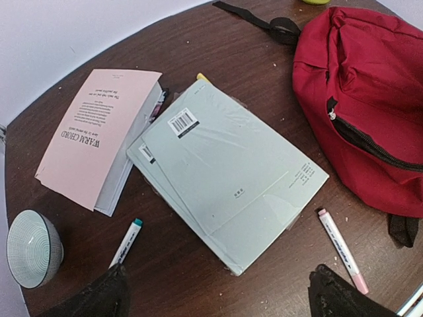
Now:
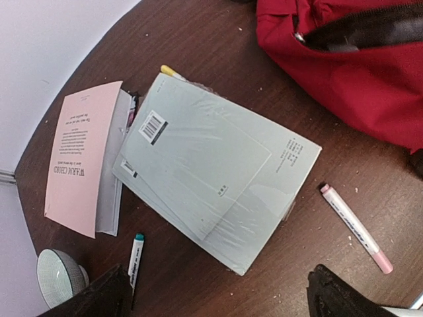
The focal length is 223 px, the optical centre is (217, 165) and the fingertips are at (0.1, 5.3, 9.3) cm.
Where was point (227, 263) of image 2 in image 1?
[227, 261]
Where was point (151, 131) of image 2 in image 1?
[180, 126]
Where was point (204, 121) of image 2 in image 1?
[235, 130]
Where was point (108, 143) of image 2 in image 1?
[133, 124]
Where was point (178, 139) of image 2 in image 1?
[206, 139]
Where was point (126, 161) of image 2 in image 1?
[146, 146]
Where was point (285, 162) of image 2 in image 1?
[298, 181]
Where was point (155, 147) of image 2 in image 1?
[181, 141]
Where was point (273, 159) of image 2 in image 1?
[289, 176]
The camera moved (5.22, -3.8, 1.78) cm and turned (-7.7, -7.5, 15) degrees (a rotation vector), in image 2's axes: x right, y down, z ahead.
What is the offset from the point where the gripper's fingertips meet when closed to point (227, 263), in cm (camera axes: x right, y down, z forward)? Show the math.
In image 1: (227, 261)
Lens distortion: small
With the camera's turn undone = (227, 261) rotated by (7.7, 7.5, -15) degrees = (275, 220)
Parallax in x = 275 − 227 = 48 px
Pixels from centre = 275 − 217 = 58 px
Depth = (focal length × move right − pixels from centre × move ahead) / parallax = (223 × 5.22 − 58 × 1.78) / 48 = (1164.06 − 103.24) / 48 = 1060.82 / 48 = 22.1 cm
Right of the camera ≈ 1.1 cm
Down from the camera ≈ 10.4 cm
Offset = (right, down, depth) − fingertips = (1.1, 10.4, 22.1) − (0.1, 5.3, 9.3) = (1.0, 5.1, 12.8) cm
Between the fingers? no
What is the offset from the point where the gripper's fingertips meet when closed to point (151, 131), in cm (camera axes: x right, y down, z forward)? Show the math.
In image 1: (180, 126)
Lens distortion: small
With the camera's turn undone = (180, 126) rotated by (7.7, 7.5, -15) degrees = (196, 103)
Parallax in x = 196 − 151 = 45 px
Pixels from centre = 196 − 217 = -21 px
Depth = (focal length × move right − pixels from centre × move ahead) / parallax = (223 × 5.22 − (-21) × 1.78) / 45 = (1164.06 − (-37.38)) / 45 = 1201.44 / 45 = 26.7 cm
Right of the camera ≈ -8.2 cm
Down from the camera ≈ -4.2 cm
Offset = (right, down, depth) − fingertips = (-8.2, -4.2, 26.7) − (0.1, 5.3, 9.3) = (-8.3, -9.5, 17.4) cm
Between the fingers? no
